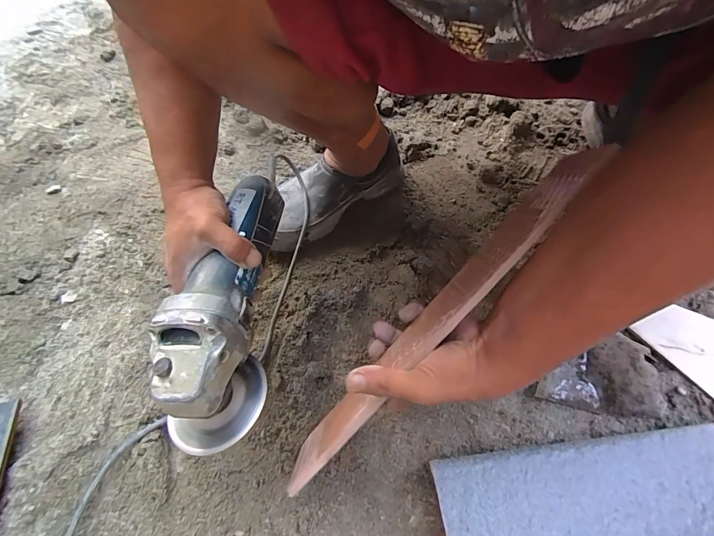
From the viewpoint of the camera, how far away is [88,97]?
0.843 m

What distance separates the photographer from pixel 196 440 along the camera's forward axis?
31.9 centimetres

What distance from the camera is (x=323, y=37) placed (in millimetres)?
240

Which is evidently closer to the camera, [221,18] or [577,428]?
[221,18]

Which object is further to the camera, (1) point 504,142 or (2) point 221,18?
(1) point 504,142

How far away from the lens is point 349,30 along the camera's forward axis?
9.69 inches

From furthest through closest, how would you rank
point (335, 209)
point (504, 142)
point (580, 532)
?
point (504, 142) → point (335, 209) → point (580, 532)

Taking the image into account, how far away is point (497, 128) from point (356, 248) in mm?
348

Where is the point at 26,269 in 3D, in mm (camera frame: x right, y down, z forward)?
(-520, 3, 578)

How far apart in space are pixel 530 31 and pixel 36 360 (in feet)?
2.124

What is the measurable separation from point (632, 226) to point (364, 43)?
0.213 metres

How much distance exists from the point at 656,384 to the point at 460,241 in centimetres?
29.1

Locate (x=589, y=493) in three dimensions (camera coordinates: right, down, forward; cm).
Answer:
(20.1, 19.5, 31.7)

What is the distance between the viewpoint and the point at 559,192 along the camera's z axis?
289mm

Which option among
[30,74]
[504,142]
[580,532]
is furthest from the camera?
[30,74]

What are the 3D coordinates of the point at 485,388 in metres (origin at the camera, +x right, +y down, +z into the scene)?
(0.099, 0.093, 0.282)

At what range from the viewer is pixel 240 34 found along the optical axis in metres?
0.226

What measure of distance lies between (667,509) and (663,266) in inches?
9.53

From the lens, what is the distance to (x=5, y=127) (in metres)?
0.792

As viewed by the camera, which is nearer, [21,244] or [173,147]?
[173,147]

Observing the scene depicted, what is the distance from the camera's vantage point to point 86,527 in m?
0.380

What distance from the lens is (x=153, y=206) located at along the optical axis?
2.136 ft

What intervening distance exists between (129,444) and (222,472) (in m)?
0.106
